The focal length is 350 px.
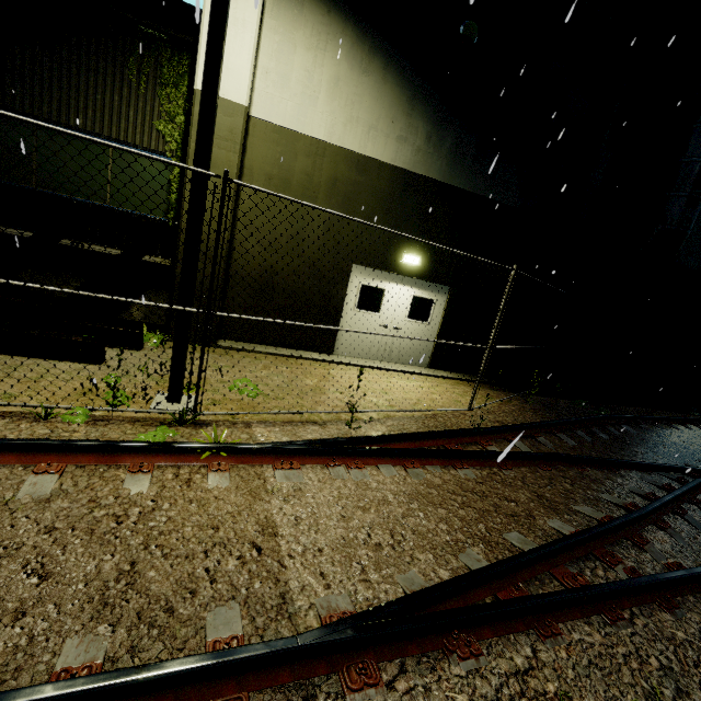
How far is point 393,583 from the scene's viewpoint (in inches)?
108

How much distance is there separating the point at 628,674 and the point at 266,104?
9845 mm

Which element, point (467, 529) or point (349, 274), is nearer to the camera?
point (467, 529)

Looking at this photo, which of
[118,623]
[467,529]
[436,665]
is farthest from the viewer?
[467,529]

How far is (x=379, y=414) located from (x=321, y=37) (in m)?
7.99

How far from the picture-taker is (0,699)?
1483mm

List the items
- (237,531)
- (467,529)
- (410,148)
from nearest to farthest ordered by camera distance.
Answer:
(237,531)
(467,529)
(410,148)

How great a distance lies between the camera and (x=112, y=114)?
26.9 ft

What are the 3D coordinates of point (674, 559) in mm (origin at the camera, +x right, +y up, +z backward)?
(3533, -2278, -3826)

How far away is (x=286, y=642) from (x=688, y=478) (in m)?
7.54

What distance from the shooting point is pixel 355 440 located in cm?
445

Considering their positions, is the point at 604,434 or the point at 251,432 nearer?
the point at 251,432

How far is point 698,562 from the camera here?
12.9 feet

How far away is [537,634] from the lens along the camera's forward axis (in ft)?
8.41

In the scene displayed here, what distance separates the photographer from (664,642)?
2777 millimetres

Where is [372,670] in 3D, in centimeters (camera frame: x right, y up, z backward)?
(13, -187, -205)

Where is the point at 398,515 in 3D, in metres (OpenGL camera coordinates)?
(0.48, -1.67, -3.56)

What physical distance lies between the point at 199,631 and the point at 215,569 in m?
0.45

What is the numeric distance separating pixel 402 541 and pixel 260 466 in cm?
166

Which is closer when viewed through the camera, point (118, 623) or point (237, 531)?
point (118, 623)

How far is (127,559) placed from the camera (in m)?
2.46

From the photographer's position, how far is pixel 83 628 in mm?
1993

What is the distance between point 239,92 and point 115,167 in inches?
156
